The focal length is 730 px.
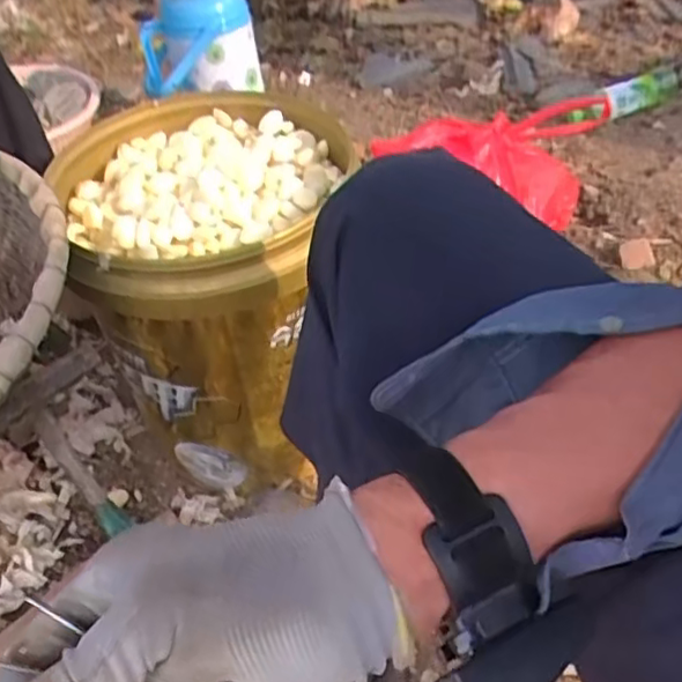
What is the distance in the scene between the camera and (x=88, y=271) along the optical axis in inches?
24.97

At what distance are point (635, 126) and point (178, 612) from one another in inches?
64.44

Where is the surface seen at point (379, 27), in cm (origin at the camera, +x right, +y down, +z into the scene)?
(11.6, -93.7, 216.6)

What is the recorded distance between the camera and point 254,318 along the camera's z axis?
68.4 cm

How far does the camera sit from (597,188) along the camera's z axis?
1.370 metres

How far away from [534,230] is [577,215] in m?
0.952

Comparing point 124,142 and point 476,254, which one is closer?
point 476,254

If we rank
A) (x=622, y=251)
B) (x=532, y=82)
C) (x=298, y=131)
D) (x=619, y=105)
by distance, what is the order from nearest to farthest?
(x=298, y=131)
(x=622, y=251)
(x=619, y=105)
(x=532, y=82)

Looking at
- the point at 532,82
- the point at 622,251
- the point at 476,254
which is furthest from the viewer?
the point at 532,82

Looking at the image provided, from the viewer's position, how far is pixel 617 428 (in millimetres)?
283

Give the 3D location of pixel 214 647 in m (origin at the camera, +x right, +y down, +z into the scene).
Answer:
(-0.043, 0.104, 0.245)

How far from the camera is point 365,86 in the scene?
1.944m

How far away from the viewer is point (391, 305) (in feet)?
1.322

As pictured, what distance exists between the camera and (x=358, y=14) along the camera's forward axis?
219.3 cm

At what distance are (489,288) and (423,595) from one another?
18.6 cm

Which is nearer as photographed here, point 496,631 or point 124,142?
point 496,631

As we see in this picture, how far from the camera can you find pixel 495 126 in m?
1.201

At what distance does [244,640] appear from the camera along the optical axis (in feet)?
0.811

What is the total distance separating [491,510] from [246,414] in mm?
525

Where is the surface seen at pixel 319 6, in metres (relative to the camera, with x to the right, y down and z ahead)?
(-0.063, -0.990, 2.146)

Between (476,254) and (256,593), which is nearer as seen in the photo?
(256,593)

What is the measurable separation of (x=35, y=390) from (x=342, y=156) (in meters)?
0.378

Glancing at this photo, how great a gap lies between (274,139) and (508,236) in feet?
1.527
